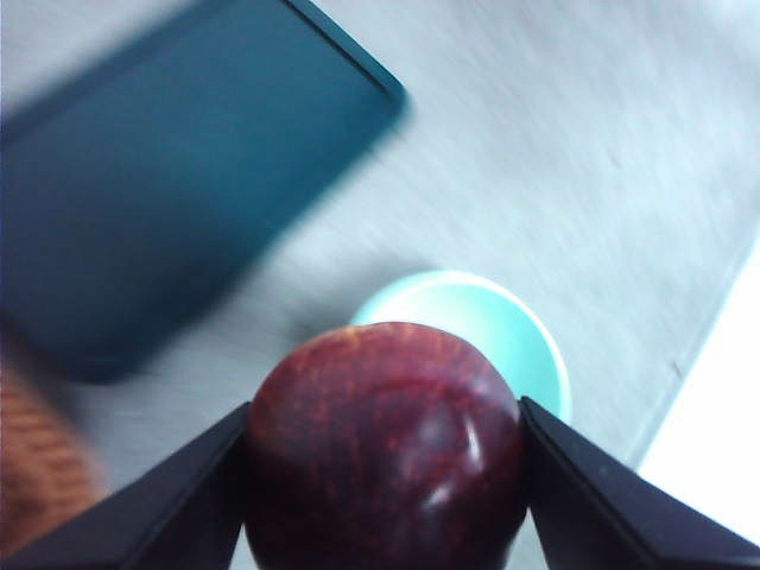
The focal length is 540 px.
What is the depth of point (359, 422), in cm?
9.2
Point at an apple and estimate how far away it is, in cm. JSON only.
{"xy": [384, 428], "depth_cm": 9.1}
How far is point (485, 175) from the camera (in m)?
0.377
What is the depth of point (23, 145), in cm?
31.0
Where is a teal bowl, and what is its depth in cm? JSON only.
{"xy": [460, 303], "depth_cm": 31.5}
